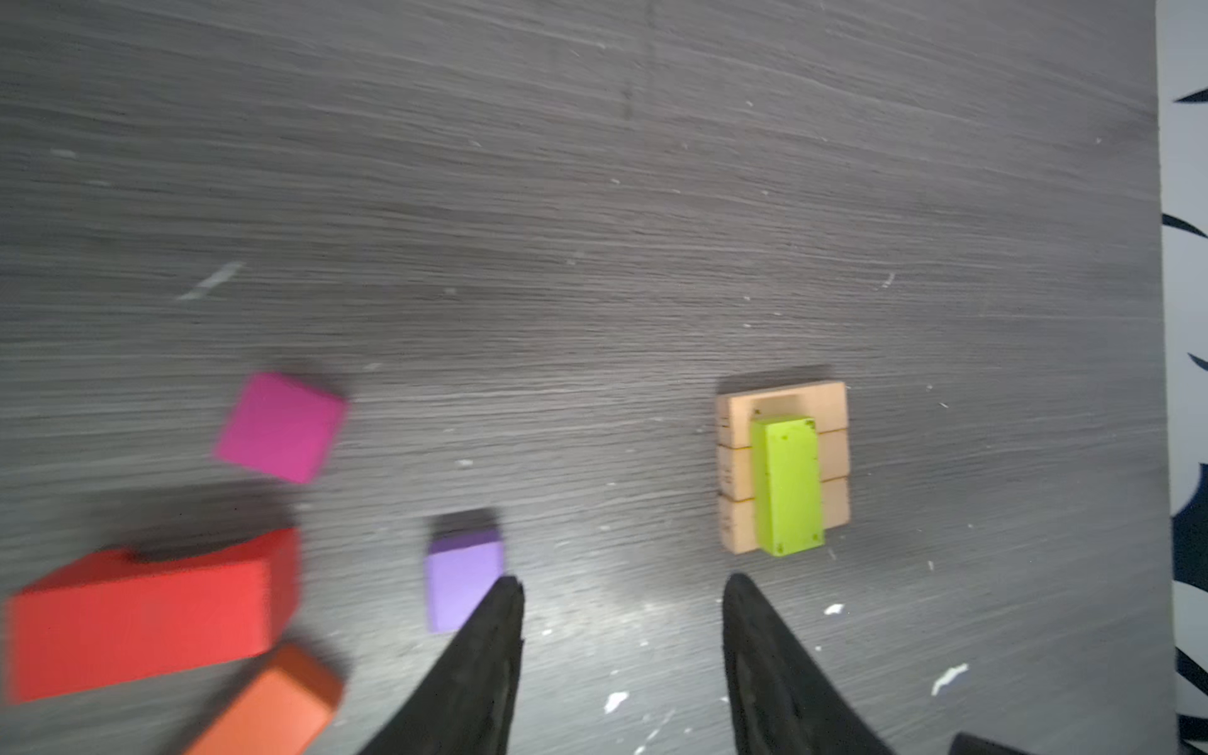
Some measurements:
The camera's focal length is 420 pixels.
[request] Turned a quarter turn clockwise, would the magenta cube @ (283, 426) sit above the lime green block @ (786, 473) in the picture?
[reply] yes
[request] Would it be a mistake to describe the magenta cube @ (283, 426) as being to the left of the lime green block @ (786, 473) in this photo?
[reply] no
